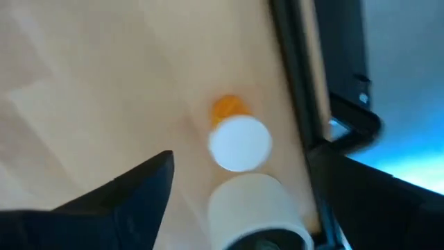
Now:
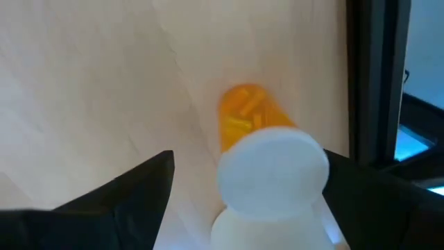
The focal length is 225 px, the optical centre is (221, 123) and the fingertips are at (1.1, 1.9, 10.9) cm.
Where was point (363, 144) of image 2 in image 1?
[305, 134]
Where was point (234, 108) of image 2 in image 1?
[220, 112]
